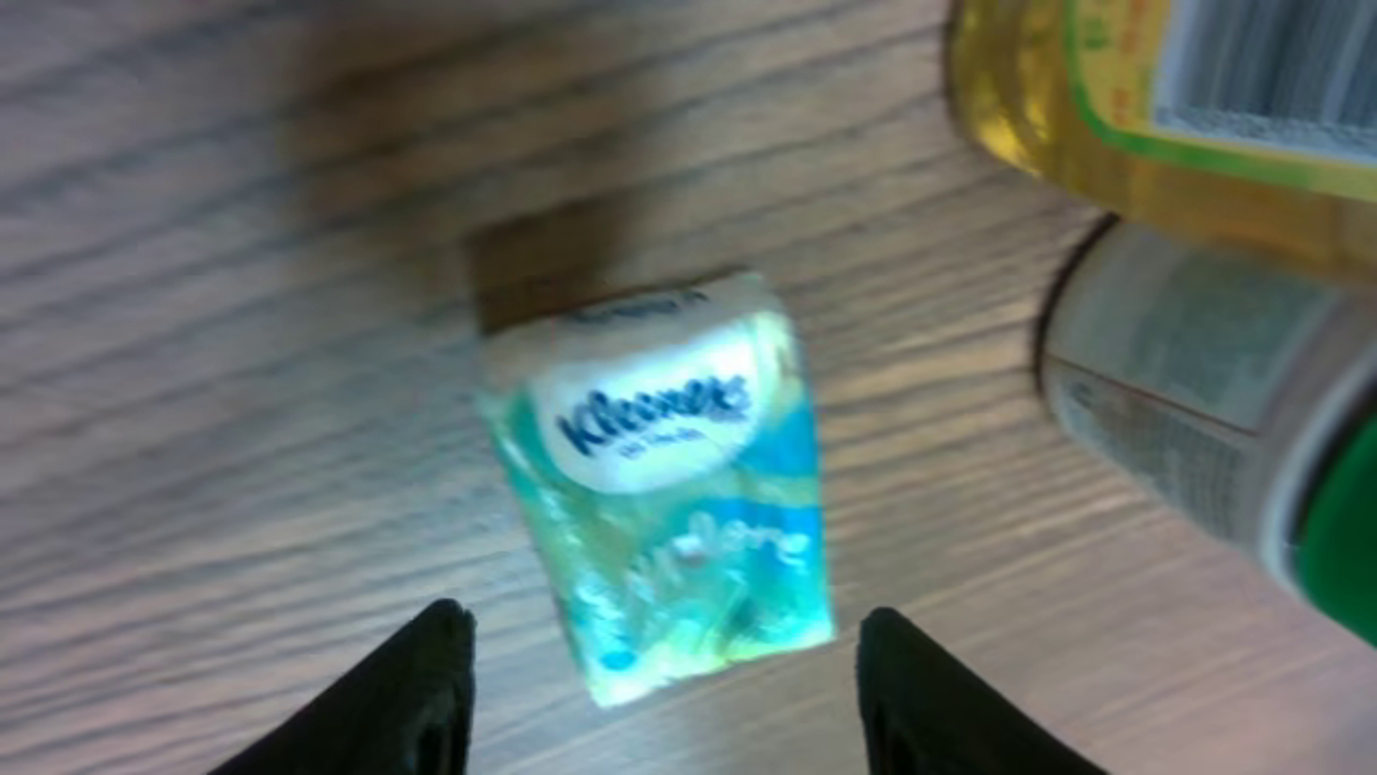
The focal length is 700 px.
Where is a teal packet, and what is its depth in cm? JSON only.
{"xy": [648, 405], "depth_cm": 10.8}
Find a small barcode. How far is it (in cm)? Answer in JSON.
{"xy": [1270, 61], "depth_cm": 7.6}
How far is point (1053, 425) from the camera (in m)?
0.17
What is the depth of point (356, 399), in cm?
12.5
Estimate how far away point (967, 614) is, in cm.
19.9
